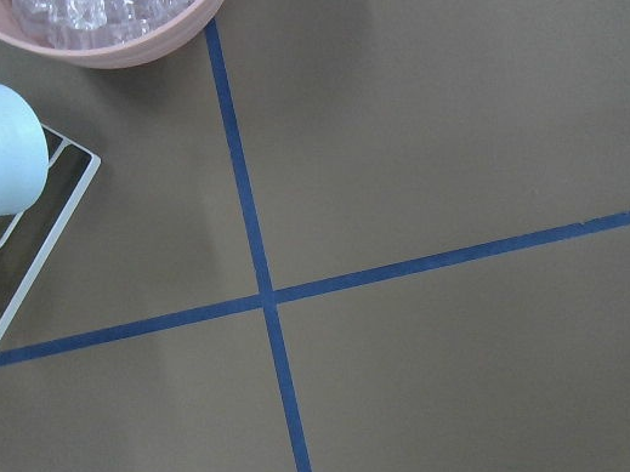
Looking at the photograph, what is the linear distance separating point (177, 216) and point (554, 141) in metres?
0.281

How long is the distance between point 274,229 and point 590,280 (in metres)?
0.231

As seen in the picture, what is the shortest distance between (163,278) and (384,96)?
0.210m

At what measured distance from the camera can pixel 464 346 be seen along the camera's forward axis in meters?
0.407

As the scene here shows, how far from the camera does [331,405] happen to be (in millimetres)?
403

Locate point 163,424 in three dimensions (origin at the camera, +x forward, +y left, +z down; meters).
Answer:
(0.402, 0.108, 0.135)

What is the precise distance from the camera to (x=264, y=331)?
16.02 inches

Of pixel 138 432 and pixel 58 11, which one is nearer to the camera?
pixel 58 11

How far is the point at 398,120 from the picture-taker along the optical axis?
417mm

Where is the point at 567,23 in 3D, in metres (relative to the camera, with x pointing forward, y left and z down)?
(0.423, -0.188, -0.158)

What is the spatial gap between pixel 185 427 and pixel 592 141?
1.186 ft

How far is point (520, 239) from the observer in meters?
0.413

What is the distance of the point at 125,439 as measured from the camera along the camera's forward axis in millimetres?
401

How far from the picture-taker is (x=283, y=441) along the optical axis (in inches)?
15.79

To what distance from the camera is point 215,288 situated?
0.409 metres

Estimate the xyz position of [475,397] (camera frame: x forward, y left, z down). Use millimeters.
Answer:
(405, -114, 115)

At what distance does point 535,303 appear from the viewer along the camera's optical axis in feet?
1.344

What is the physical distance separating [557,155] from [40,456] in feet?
1.419

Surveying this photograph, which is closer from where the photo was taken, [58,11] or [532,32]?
[58,11]

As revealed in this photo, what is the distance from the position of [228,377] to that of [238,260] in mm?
85
